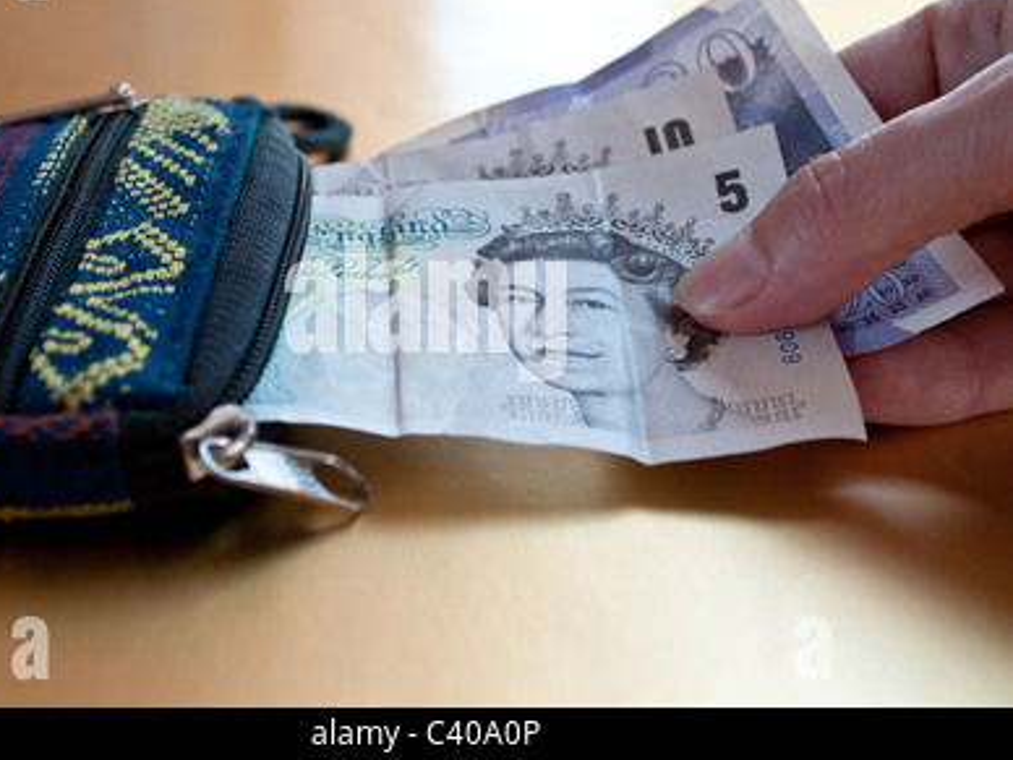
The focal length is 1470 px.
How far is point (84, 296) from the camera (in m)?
0.202
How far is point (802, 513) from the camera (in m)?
0.208
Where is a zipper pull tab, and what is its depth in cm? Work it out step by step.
Location: (264, 463)
Edges: (181, 434), (366, 497)
Span in the image = √((366 − 181)² + (497 − 434)²) = 195 px
Real span ≈ 2.6 cm
Depth = focal length × real span ÷ span in the image = 1470 × 2.6 ÷ 195 = 19.6 cm
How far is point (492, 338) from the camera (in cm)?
22.2
